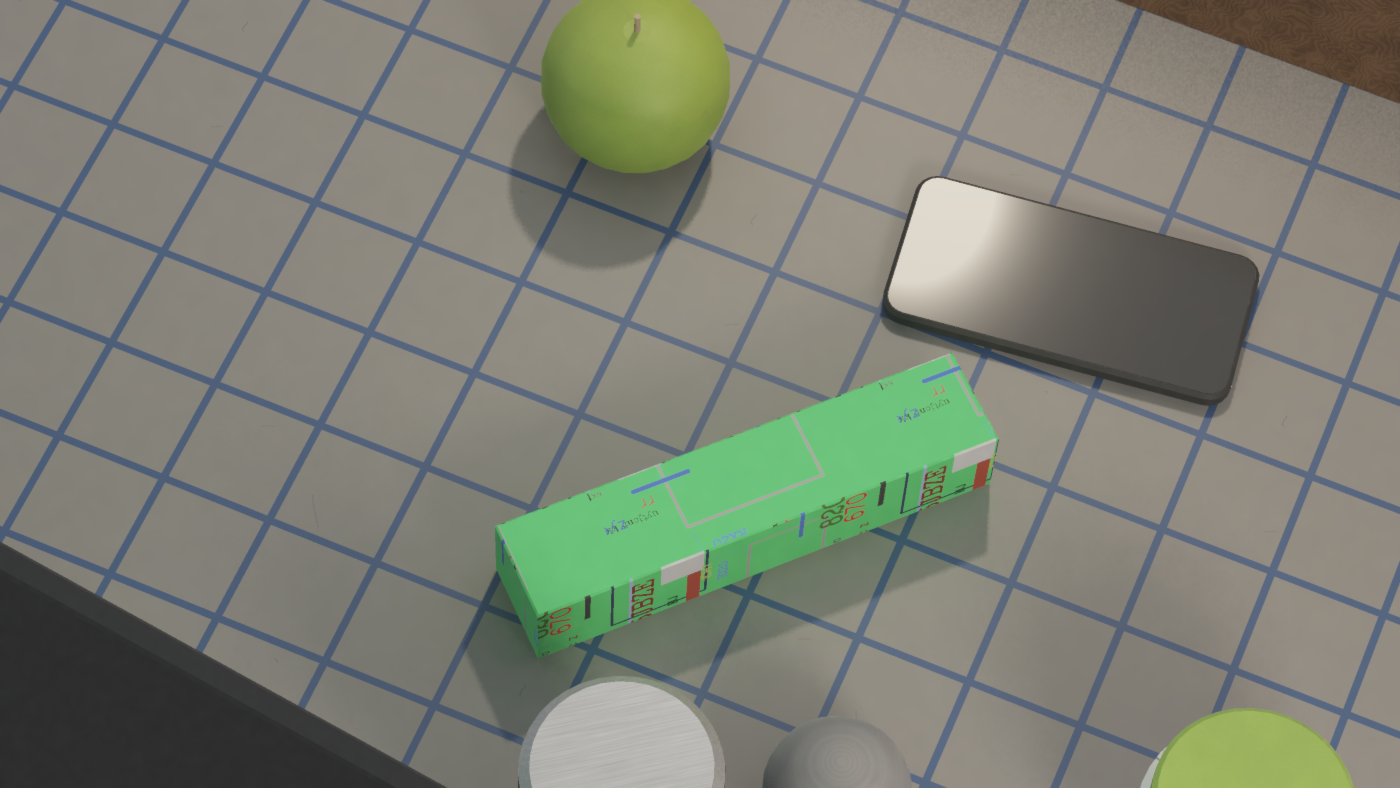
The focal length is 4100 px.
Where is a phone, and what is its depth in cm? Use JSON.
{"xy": [1071, 290], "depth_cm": 167.8}
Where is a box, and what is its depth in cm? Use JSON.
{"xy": [744, 504], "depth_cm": 159.2}
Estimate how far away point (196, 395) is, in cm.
165.1
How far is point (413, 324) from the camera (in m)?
1.670
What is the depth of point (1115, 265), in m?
1.684
